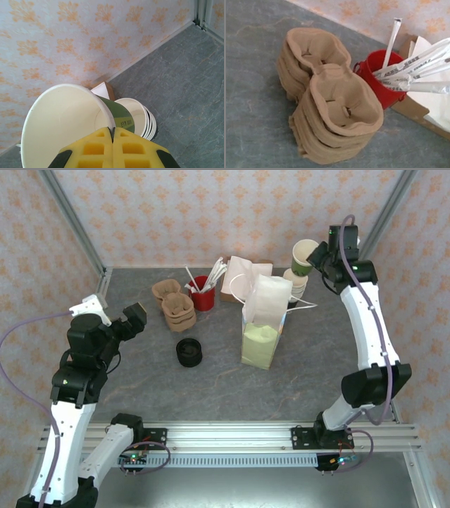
Operator: In the left-right direction, how far is the red tub @ x=387, y=95 from the fingers?
Robot: Right: 9.5 centimeters.
Operator: Where along the depth axis is the red tub @ x=387, y=95, counting from the camera?
Robot: 46.8 centimeters.
